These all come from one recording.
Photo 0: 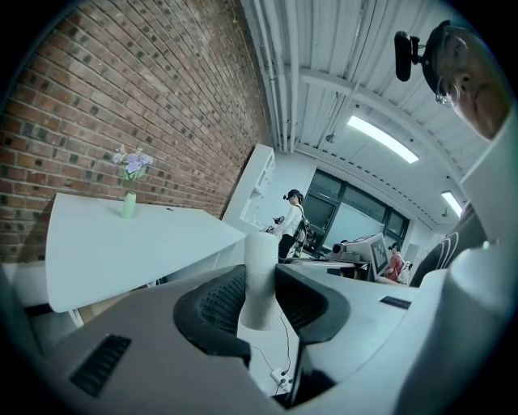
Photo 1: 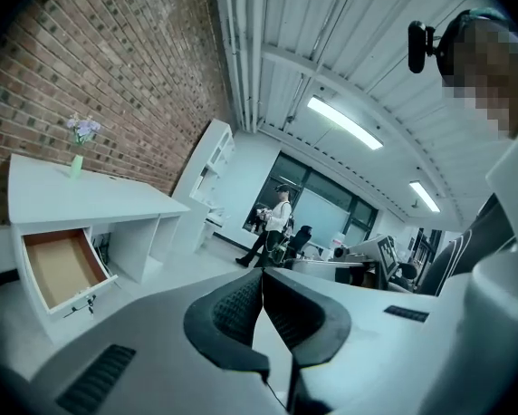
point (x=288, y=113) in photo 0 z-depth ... 1.82 meters
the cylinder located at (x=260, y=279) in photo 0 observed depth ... 0.10 meters
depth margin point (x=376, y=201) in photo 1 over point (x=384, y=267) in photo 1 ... 3.36 meters
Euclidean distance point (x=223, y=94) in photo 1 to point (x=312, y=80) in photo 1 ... 1.37 meters
